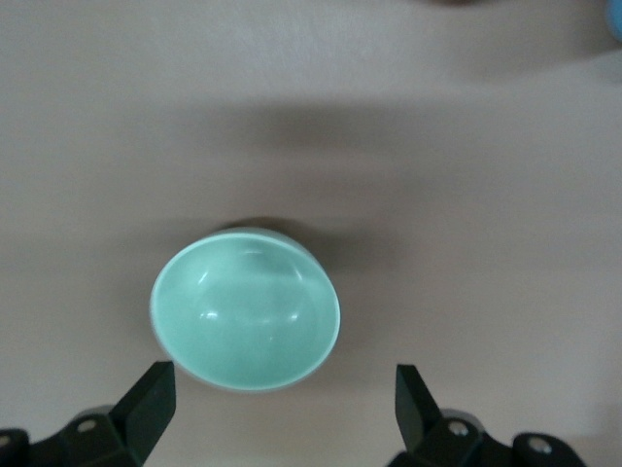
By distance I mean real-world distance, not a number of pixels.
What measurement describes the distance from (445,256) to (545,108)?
5.15 inches

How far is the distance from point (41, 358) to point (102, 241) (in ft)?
0.478

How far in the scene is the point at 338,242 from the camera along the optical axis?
0.307 meters

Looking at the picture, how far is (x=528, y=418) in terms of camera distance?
15.26 inches

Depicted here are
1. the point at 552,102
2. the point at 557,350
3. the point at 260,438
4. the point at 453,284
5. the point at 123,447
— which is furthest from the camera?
the point at 260,438

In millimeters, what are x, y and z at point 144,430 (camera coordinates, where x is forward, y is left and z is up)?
(122, 56, -64)

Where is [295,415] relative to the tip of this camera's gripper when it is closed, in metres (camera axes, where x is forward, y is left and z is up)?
(0.217, 0.007, -0.124)

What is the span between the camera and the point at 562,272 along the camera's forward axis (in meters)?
0.321

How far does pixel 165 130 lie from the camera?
27.1 cm

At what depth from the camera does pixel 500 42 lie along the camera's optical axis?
0.251m

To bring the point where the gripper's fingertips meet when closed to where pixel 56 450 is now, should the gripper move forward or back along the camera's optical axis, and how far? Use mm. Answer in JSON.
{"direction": "back", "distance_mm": 66}

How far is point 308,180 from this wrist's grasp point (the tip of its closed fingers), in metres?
0.159

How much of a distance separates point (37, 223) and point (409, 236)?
0.298m

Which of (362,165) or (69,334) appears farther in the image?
(69,334)

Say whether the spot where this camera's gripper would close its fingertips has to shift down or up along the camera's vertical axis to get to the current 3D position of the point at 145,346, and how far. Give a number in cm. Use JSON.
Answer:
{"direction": "down", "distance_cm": 4.3}

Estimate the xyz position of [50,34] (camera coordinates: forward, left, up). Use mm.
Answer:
(246, 174, 132)

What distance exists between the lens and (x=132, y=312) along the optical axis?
1.085 feet

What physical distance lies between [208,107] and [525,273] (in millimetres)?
289

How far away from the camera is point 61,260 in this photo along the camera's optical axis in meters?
0.309

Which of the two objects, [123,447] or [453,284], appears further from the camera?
[453,284]

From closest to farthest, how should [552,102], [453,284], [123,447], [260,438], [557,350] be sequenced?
[123,447]
[552,102]
[453,284]
[557,350]
[260,438]

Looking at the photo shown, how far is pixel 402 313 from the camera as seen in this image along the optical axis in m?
0.334

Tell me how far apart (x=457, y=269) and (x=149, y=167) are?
261 millimetres

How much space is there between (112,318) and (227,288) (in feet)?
0.378

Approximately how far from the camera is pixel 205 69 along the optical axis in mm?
256

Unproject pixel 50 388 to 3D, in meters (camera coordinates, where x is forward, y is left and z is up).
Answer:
(0.363, 0.257, -0.150)

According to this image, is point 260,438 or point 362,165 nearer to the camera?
point 362,165
